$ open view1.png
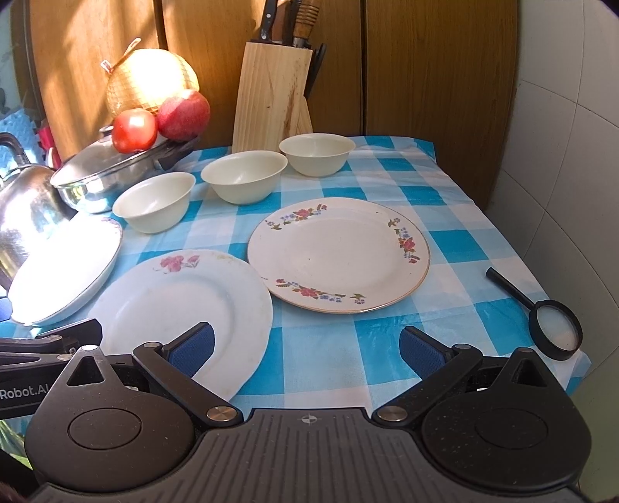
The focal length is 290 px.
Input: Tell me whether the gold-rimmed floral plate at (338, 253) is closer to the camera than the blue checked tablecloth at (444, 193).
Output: yep
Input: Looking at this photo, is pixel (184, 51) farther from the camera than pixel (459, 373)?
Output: yep
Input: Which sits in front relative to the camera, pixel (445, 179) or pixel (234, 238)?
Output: pixel (234, 238)
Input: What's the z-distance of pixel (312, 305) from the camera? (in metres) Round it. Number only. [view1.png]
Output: 0.22
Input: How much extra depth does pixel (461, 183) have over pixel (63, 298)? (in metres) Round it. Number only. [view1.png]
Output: 0.39
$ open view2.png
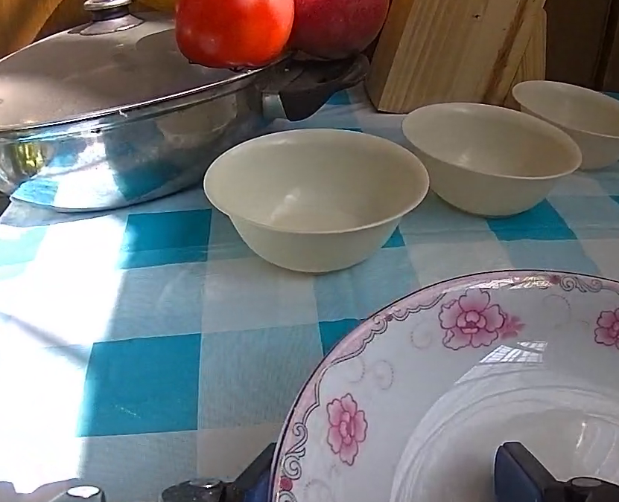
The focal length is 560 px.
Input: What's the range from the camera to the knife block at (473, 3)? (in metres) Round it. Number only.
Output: 0.42
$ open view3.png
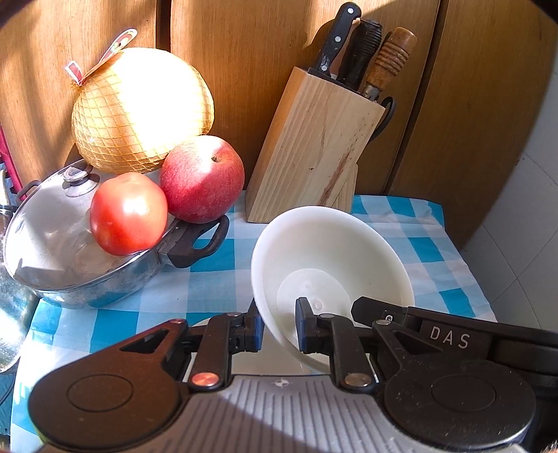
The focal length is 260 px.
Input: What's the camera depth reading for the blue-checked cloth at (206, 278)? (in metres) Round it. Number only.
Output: 0.30
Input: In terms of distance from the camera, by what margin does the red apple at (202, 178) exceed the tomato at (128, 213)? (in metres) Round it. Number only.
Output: 0.04
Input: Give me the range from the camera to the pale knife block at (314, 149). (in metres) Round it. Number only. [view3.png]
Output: 0.30
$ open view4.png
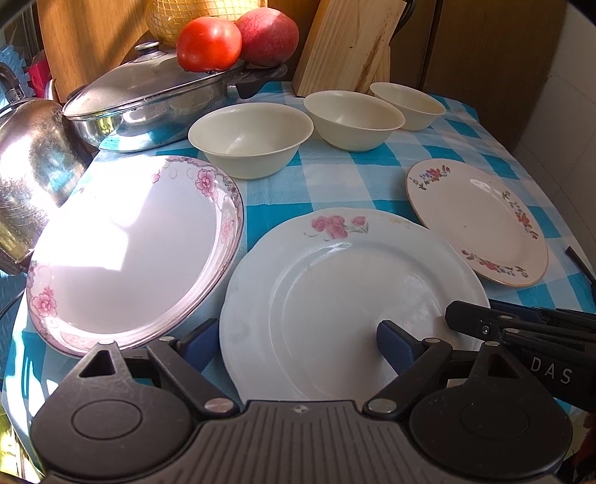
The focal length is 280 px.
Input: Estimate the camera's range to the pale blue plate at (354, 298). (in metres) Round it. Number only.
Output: 0.17
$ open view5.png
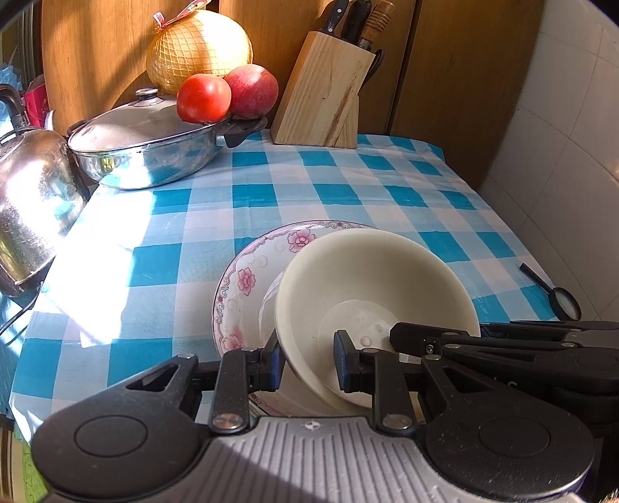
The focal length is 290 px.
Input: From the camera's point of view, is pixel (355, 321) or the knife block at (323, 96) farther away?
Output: knife block at (323, 96)
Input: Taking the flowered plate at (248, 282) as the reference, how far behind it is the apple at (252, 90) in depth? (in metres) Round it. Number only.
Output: 0.11
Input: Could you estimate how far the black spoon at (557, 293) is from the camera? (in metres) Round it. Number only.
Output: 0.30
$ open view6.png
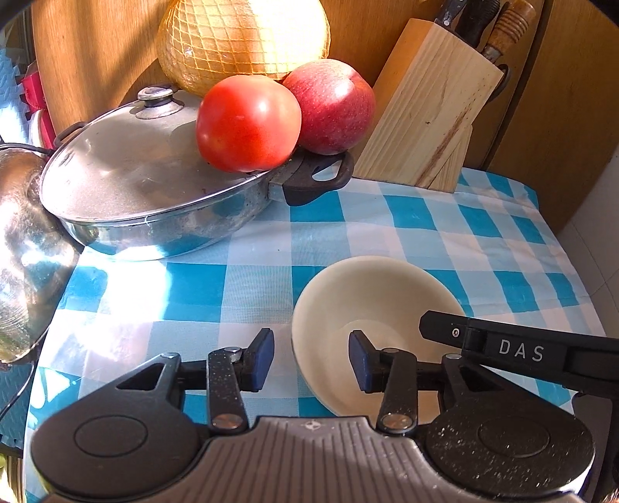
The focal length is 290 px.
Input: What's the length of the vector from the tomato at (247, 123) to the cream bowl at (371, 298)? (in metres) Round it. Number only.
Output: 0.13
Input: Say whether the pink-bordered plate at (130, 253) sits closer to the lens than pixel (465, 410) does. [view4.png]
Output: nope
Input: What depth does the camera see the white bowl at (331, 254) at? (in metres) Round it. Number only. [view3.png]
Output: 0.19
